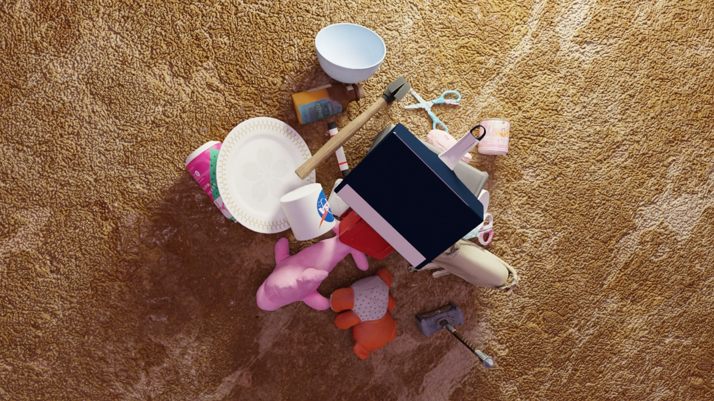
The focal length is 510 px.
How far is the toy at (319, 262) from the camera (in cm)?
109.5
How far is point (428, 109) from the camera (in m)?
1.170
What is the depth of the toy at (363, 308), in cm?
113.0
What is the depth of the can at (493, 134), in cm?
116.9
